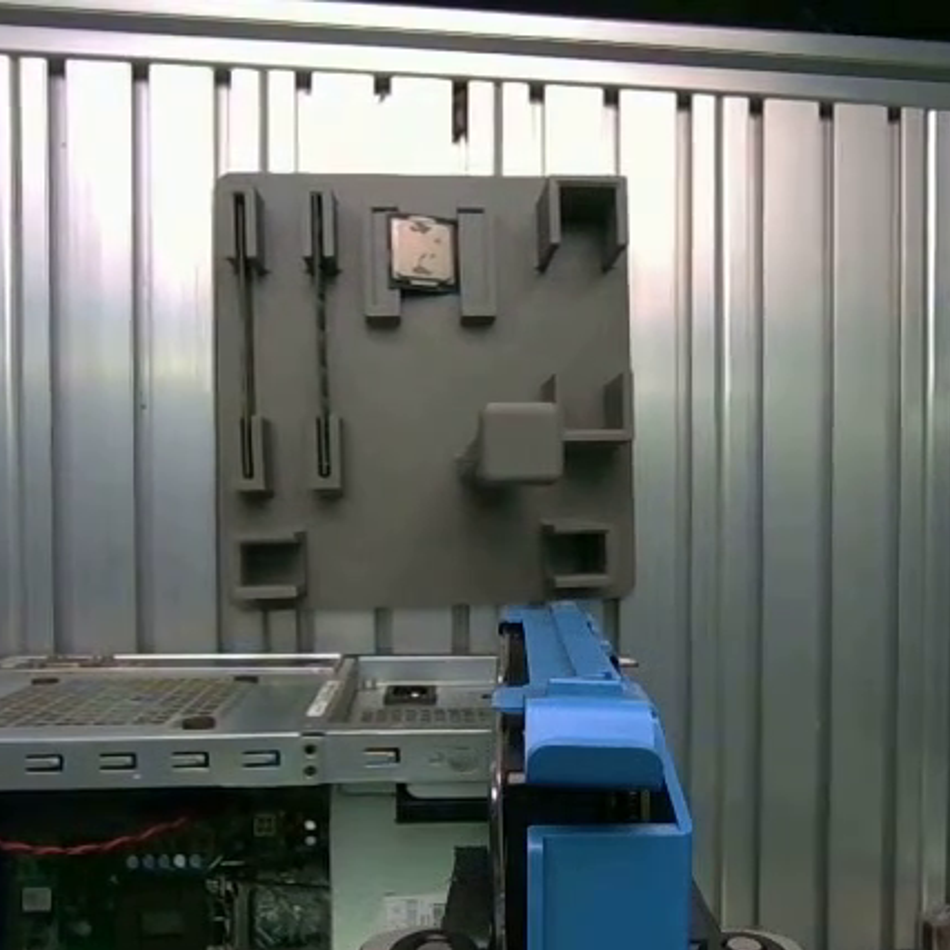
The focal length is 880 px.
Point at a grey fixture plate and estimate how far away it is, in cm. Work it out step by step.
Position in the image: (423, 379)
Edges: (424, 176), (424, 610)
Apparent size = 610 - 176 = 434 px
Real size ≈ 22.0 cm
Depth = focal length × real size / apparent size = 880 × 22.0 / 434 = 44.6 cm
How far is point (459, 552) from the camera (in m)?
0.451
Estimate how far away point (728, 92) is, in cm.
47.1
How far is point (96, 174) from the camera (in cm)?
43.3
